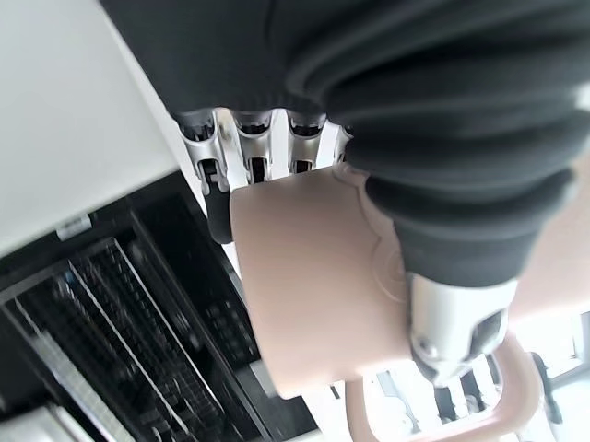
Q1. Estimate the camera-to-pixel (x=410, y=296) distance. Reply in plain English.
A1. 3.7 inches from the camera.

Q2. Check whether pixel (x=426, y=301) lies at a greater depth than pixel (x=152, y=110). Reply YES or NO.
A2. NO

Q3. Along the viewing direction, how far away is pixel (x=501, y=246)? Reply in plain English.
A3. Roughly 2.7 inches from the viewpoint.

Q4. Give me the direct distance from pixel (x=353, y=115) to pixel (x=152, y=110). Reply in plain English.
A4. Somewhere around 18.3 inches.

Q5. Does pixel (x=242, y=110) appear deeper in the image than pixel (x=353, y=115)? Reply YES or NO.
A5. YES

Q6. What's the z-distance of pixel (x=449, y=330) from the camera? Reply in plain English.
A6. That's 3.4 inches.

